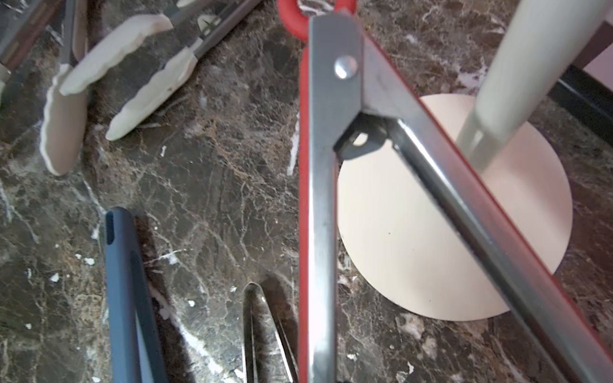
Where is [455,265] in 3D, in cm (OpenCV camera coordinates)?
(9.0, 4.2, 18.6)

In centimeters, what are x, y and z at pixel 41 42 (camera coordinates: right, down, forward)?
(-26.3, -13.7, 33.4)

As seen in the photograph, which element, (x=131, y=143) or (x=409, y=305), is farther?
(x=131, y=143)

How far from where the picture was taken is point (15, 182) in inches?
11.15

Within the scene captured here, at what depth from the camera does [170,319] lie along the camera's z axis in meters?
0.216

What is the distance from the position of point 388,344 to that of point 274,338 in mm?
71

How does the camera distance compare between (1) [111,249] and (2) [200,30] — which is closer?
(1) [111,249]

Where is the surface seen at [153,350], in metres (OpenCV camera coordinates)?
(-0.099, 0.097, 0.201)

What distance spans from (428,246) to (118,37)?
25.5 centimetres

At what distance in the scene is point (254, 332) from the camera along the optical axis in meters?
0.202

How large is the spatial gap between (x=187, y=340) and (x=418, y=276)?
15.6 centimetres

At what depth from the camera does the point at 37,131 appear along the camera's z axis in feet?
0.975

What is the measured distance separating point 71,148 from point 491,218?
305 mm

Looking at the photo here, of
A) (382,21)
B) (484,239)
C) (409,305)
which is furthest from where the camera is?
(382,21)

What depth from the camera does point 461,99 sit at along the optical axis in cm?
21.7

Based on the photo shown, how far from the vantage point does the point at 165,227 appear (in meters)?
0.240

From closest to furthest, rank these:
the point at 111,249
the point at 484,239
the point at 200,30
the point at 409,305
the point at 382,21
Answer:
the point at 484,239 → the point at 409,305 → the point at 111,249 → the point at 382,21 → the point at 200,30

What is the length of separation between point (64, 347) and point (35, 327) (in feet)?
0.103

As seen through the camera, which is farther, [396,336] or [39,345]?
[39,345]

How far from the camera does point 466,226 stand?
0.078 metres

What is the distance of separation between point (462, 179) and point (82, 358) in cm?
26.8

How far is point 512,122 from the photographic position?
4.21 inches

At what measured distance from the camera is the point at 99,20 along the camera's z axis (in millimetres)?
326
